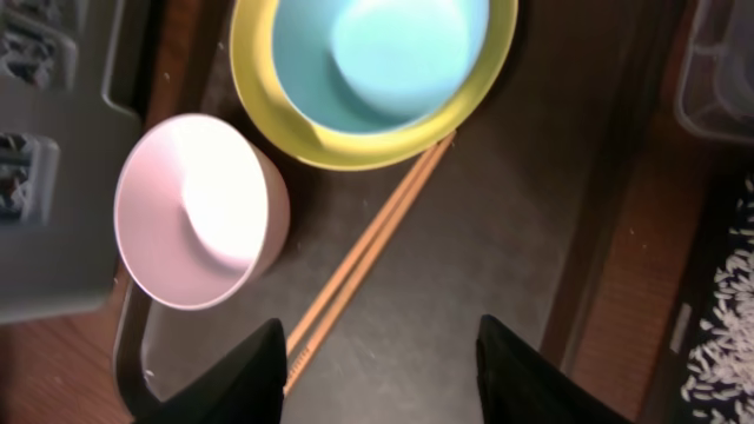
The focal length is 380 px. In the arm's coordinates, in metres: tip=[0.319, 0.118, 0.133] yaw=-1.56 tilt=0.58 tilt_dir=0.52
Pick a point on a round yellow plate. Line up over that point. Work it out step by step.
Round yellow plate: at (328, 148)
Spot straight below the gripper: (446, 285)
Offset right in the image ≈ -0.074 m
Offset up in the image ≈ 0.085 m
Image right, in the arm's axes = (cos(yaw), sin(yaw)) = (cos(-1.56), sin(-1.56)) = (0.011, -1.000)
Image up, in the arm's axes = (-sin(yaw), cos(yaw)) = (1.000, 0.011)
Move = offset right × image right + offset up × image up = -0.074 × (0.011, -1.000) + 0.085 × (1.000, 0.011) = (0.084, 0.075) m
New position = tip + move = (0.319, 0.118) + (0.084, 0.075) = (0.403, 0.193) m
Distance to move = √(0.084² + 0.075²) = 0.113 m
Lined up before moving (within 0.02 m)? 0.113 ≥ 0.02, so no
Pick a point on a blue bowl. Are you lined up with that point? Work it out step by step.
Blue bowl: at (375, 57)
Spot straight below the gripper: (446, 285)
Offset right in the image ≈ -0.043 m
Offset up in the image ≈ 0.142 m
Image right, in the arm's axes = (cos(yaw), sin(yaw)) = (cos(-1.56), sin(-1.56)) = (0.011, -1.000)
Image up, in the arm's axes = (-sin(yaw), cos(yaw)) = (1.000, 0.011)
Move = offset right × image right + offset up × image up = -0.043 × (0.011, -1.000) + 0.142 × (1.000, 0.011) = (0.142, 0.045) m
New position = tip + move = (0.319, 0.118) + (0.142, 0.045) = (0.461, 0.163) m
Distance to move = √(0.142² + 0.045²) = 0.149 m
Lined up (within 0.02 m)? 0.149 ≥ 0.02, so no
